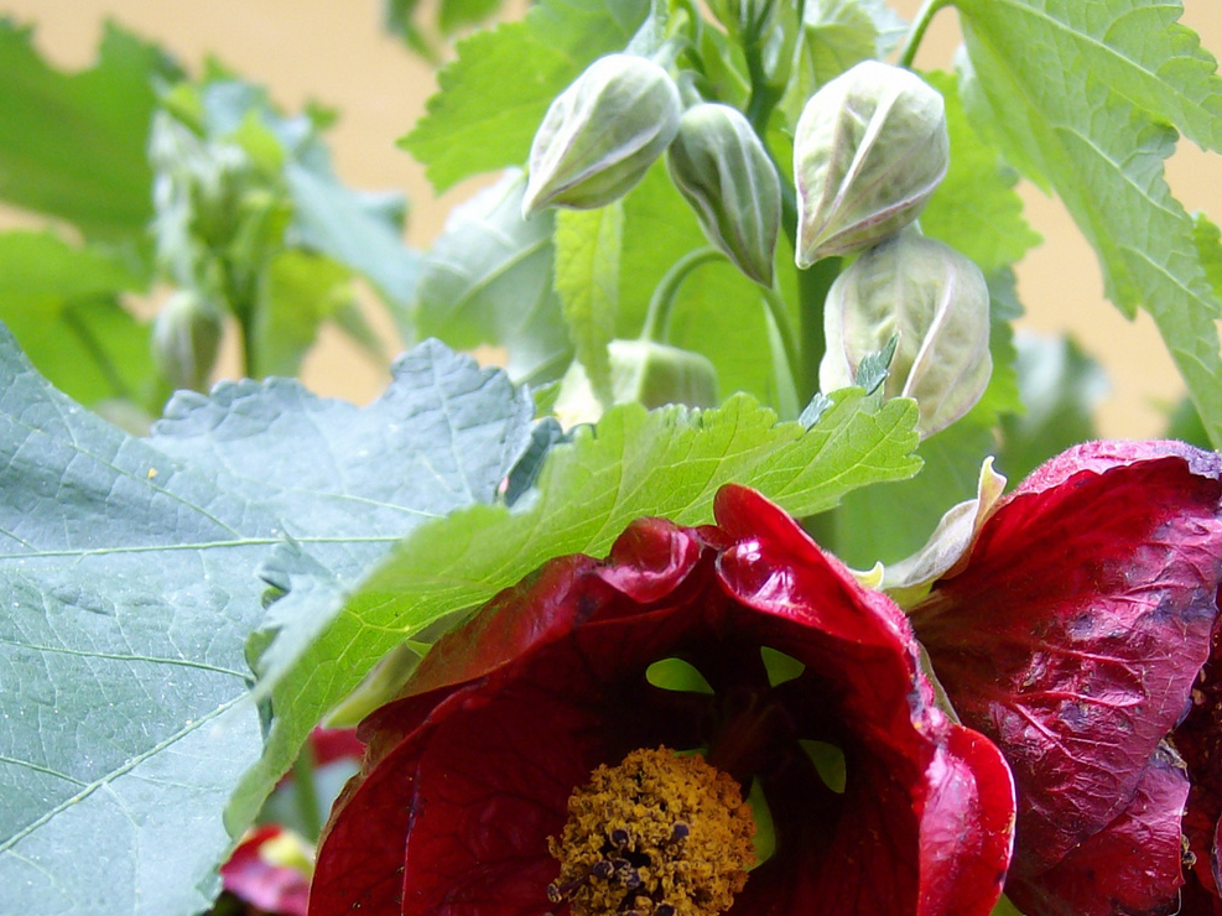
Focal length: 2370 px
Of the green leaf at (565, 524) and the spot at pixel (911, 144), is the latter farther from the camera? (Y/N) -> Y.
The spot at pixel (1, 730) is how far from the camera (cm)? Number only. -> 18.1
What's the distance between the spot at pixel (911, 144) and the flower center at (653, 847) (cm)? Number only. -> 6.6
